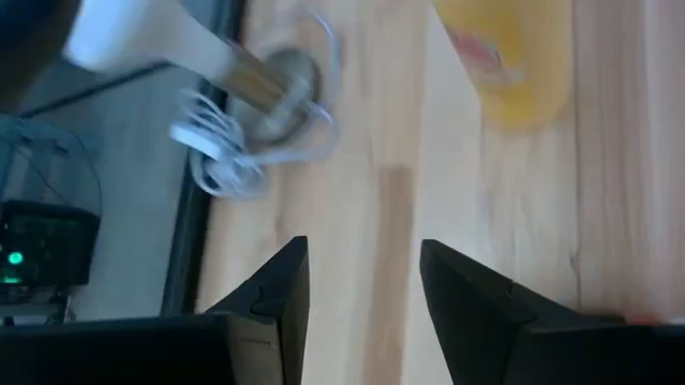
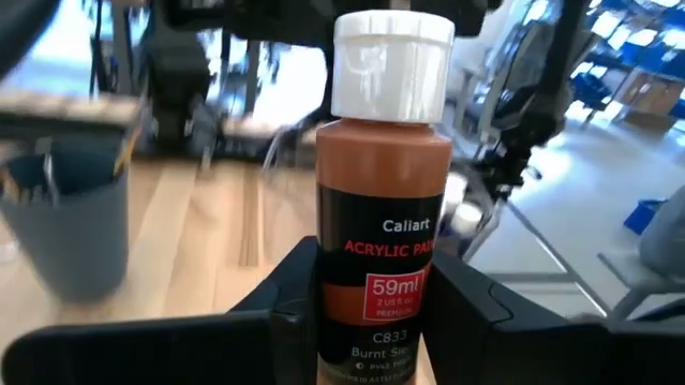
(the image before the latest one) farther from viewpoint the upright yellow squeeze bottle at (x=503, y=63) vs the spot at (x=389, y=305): The spot at (x=389, y=305).
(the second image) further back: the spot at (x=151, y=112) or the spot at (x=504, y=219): The spot at (x=504, y=219).
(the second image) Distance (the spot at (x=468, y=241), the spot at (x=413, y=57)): 0.34 m.
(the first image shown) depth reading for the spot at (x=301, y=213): 0.31 m.
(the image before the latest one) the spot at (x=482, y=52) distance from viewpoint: 0.15 m.
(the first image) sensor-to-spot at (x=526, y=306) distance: 0.06 m.
